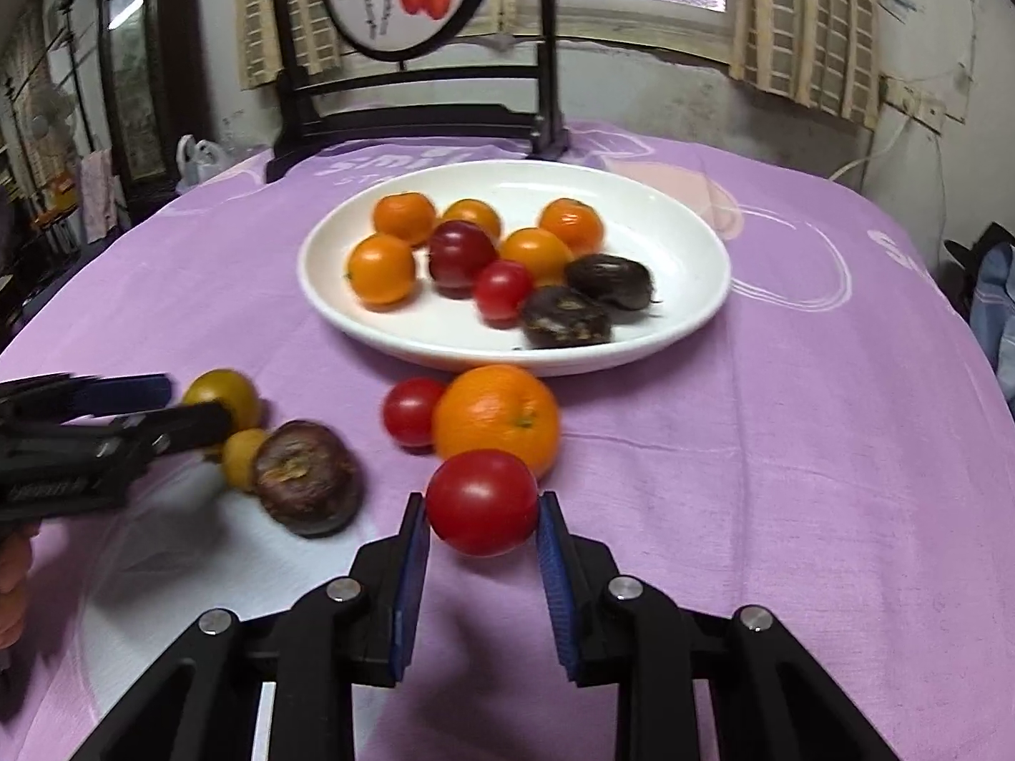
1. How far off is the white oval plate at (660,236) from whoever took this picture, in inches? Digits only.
10.7
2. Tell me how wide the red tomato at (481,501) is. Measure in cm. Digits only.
3.0
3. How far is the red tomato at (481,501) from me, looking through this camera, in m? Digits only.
0.111
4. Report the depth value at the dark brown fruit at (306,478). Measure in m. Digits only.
0.142
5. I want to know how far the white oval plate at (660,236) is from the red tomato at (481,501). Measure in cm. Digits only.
24.2
